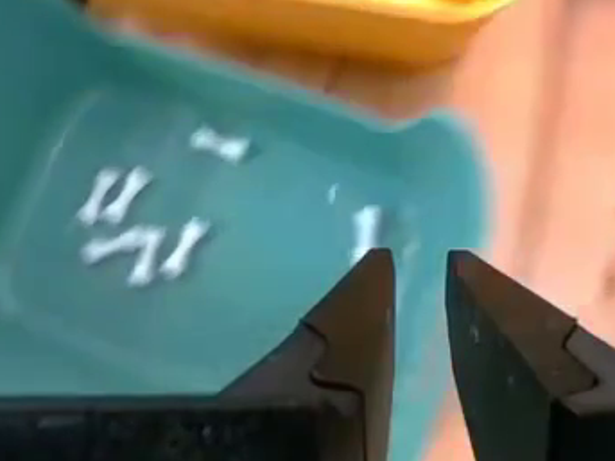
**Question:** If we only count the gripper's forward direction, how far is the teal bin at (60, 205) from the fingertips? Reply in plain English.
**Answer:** Roughly 14.2 cm.

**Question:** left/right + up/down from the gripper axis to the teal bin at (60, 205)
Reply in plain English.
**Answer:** You'd move 14.9 cm to the left and 4.6 cm down.

